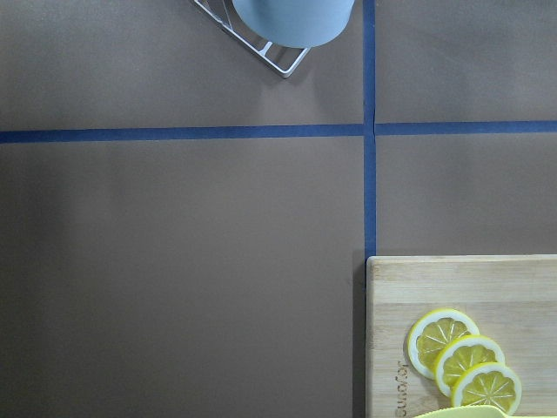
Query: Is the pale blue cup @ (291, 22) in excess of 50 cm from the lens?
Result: nope
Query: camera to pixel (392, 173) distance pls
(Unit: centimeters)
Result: 33.9 cm
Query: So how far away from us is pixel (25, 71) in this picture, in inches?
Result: 13.2 in
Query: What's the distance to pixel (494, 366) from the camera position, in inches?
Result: 12.7 in
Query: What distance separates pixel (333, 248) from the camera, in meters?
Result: 0.342 m
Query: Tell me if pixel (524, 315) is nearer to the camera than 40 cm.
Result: yep
